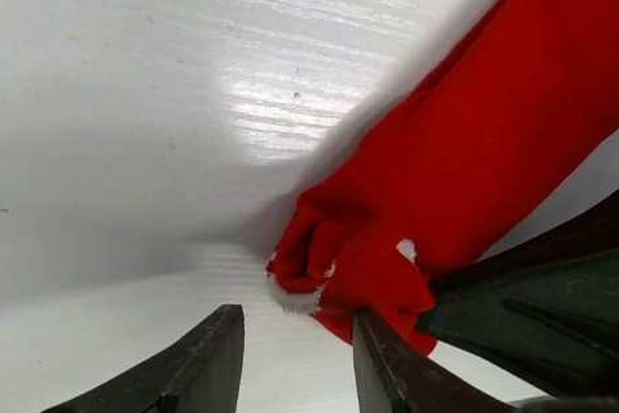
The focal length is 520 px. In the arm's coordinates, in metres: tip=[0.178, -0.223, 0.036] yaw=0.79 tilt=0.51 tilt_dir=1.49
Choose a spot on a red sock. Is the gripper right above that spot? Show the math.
Red sock: at (614, 12)
Going straight down, the gripper lands at: (270, 273)
Offset right in the picture ≈ 0.117 m
Offset up in the picture ≈ 0.071 m
Picture right, in the arm's axes = (cos(yaw), sin(yaw)) = (cos(0.79), sin(0.79)) = (0.704, 0.710)
Picture up, in the arm's axes = (-sin(yaw), cos(yaw)) = (-0.710, 0.704)
Move = offset right × picture right + offset up × picture up = 0.117 × (0.704, 0.710) + 0.071 × (-0.710, 0.704) = (0.032, 0.133) m
Goal = tip + move = (0.178, -0.223) + (0.032, 0.133) = (0.210, -0.090) m
Length of the move = √(0.032² + 0.133²) = 0.137 m
Lined up (within 0.02 m)? 0.137 ≥ 0.02, so no
